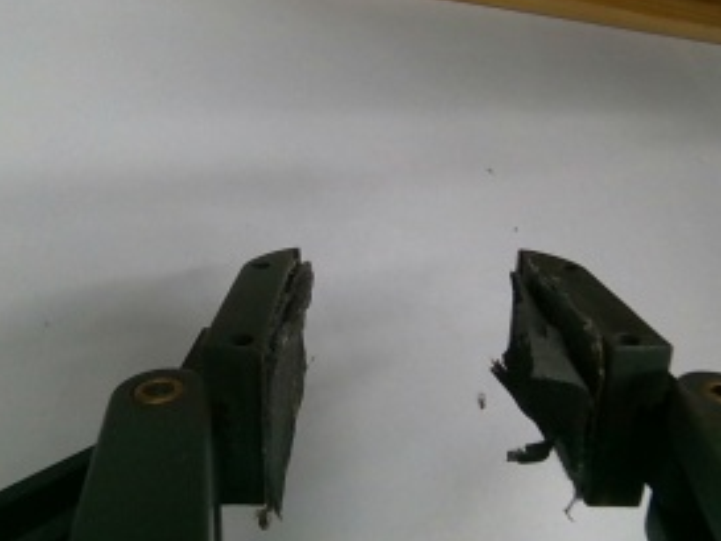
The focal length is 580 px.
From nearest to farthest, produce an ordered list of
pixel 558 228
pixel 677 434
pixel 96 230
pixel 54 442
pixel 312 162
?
pixel 677 434, pixel 54 442, pixel 96 230, pixel 312 162, pixel 558 228

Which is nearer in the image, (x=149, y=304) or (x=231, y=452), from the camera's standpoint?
(x=231, y=452)

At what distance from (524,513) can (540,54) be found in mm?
190

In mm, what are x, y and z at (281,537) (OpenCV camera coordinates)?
(-17, 58, 125)

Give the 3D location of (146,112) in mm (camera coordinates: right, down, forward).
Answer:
(-57, -42, 152)

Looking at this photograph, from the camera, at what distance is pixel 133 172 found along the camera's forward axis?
0.143 m

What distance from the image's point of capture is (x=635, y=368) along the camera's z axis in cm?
7.3

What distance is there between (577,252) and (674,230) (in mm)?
66

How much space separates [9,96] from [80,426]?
0.266 ft

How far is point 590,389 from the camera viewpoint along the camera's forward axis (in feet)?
0.255

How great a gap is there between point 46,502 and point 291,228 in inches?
4.02

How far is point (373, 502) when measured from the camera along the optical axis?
0.138 metres

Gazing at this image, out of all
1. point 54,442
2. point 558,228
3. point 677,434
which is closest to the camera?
point 677,434

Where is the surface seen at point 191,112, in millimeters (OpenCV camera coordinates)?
(-47, -44, 158)

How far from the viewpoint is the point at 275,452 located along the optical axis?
80 millimetres

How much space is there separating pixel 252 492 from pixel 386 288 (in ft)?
0.309

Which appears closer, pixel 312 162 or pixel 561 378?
pixel 561 378

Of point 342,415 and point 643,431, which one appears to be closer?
point 643,431

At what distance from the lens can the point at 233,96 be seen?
167 millimetres

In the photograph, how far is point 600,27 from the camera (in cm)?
28.7

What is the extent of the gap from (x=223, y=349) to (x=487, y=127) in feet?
0.549

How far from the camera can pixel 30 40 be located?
0.145m

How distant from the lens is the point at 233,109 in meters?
0.165
